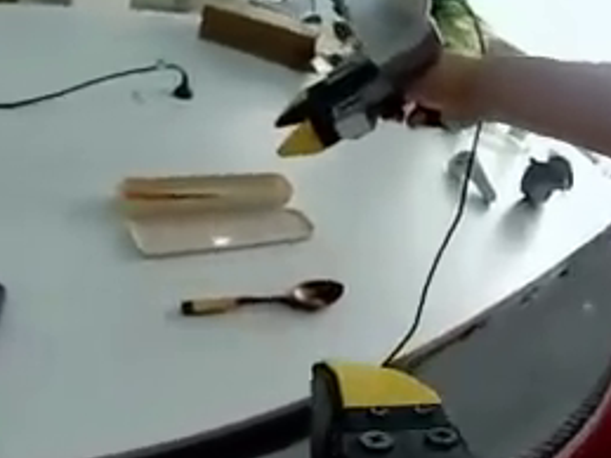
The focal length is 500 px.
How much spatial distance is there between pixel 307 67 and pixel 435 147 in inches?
15.14

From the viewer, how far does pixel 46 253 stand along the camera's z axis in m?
0.457

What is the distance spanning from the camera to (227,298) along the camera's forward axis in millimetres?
502

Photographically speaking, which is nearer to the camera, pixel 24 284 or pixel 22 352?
pixel 22 352

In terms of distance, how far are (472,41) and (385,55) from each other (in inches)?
40.30

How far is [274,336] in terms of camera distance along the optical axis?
0.493 metres

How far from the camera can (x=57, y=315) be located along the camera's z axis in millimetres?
406

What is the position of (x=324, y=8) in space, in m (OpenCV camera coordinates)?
(0.076, -0.560, 1.222)

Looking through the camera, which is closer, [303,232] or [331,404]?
[331,404]

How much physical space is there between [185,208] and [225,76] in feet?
1.747

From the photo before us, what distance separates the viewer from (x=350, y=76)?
0.466m

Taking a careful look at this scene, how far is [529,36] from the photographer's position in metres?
2.507

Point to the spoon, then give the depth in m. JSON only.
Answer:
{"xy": [258, 303], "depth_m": 0.522}

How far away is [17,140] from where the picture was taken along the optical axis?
584 mm

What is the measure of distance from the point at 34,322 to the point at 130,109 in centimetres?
47.7

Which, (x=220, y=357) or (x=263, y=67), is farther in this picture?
(x=263, y=67)

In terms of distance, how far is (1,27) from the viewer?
0.896 metres

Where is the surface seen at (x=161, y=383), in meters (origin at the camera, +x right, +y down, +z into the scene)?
(-0.113, 0.134, 0.400)
